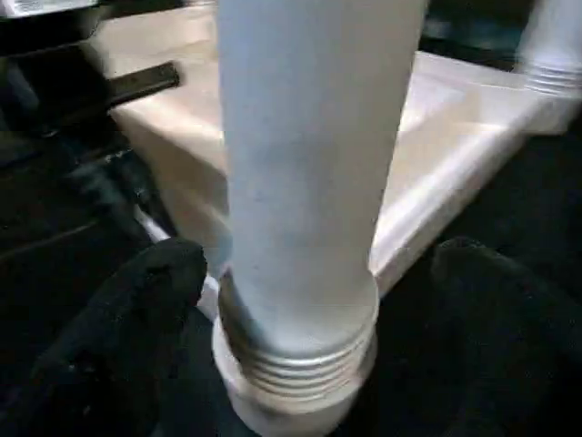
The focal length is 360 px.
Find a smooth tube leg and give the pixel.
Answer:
(310, 165)

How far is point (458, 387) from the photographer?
6.36 inches

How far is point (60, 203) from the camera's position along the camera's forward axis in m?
0.257

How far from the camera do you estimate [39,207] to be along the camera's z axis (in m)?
0.253

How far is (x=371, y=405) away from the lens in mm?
156

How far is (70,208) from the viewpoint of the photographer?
253mm

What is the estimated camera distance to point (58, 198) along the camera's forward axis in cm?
26.1
